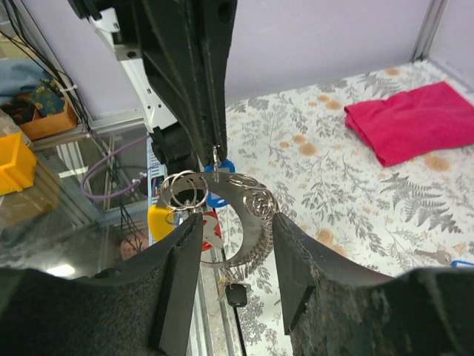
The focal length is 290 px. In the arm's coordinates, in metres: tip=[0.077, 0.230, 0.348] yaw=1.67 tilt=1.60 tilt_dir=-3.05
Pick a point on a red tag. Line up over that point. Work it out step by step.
Red tag: at (211, 222)
Going straight down, the gripper lands at: (248, 263)
Error right in the picture ≈ -0.020 m
Error up in the picture ≈ 0.017 m
Picture right, in the arm's axes = (cos(yaw), sin(yaw)) = (cos(1.67), sin(1.67)) = (-0.099, 0.995)
Picture up, in the arm's axes = (-sin(yaw), cos(yaw)) = (-0.995, -0.099)
Move = error right × picture right + error up × picture up = -0.020 × (-0.099, 0.995) + 0.017 × (-0.995, -0.099) = (-0.015, -0.022) m
New position = tip + move = (0.077, 0.230) + (-0.015, -0.022) = (0.062, 0.208) m
Distance to move = √((-0.015)² + (-0.022)²) = 0.027 m
Lined up to begin with (within 0.02 m)? 0.027 ≥ 0.02, so no
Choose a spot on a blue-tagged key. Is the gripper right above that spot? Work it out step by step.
Blue-tagged key: at (215, 200)
Going straight down, the gripper lands at: (248, 263)
Error right in the picture ≈ -0.018 m
Error up in the picture ≈ 0.031 m
Picture right, in the arm's axes = (cos(yaw), sin(yaw)) = (cos(1.67), sin(1.67)) = (-0.099, 0.995)
Picture up, in the arm's axes = (-sin(yaw), cos(yaw)) = (-0.995, -0.099)
Move = error right × picture right + error up × picture up = -0.018 × (-0.099, 0.995) + 0.031 × (-0.995, -0.099) = (-0.029, -0.021) m
New position = tip + move = (0.077, 0.230) + (-0.029, -0.021) = (0.048, 0.209) m
Distance to move = √((-0.029)² + (-0.021)²) = 0.036 m
Lined up (within 0.02 m)? 0.036 ≥ 0.02, so no
